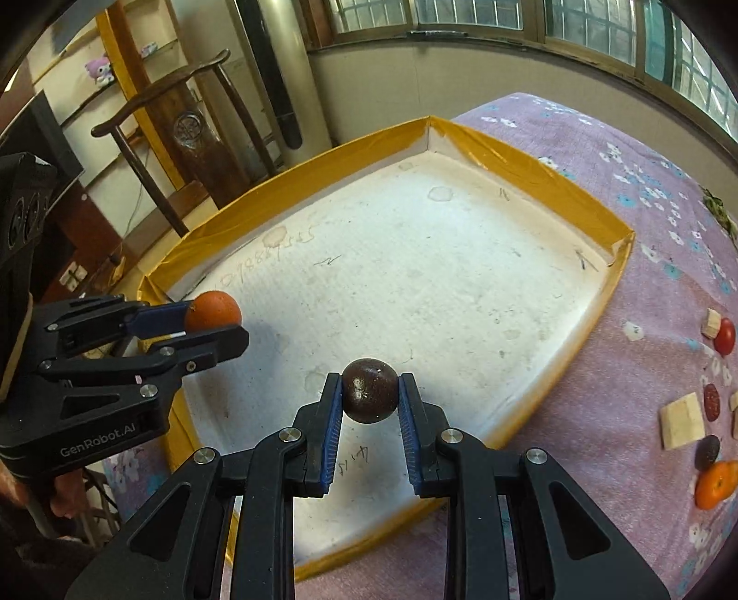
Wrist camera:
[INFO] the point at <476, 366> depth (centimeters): 14.6
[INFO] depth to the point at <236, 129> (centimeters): 138.7
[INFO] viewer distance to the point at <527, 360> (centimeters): 14.2
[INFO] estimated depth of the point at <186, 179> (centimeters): 139.8
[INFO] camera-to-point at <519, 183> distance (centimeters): 20.7
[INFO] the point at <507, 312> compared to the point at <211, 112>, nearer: point at <507, 312>
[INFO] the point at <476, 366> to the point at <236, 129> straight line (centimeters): 191.1
